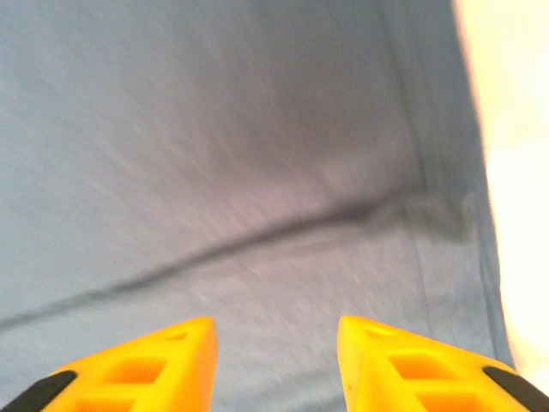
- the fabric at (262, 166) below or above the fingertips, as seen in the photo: above
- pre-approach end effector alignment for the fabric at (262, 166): left 0.5 cm, up 3.1 cm
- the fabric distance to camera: 12.2 cm
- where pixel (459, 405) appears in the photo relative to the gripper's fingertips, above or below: below
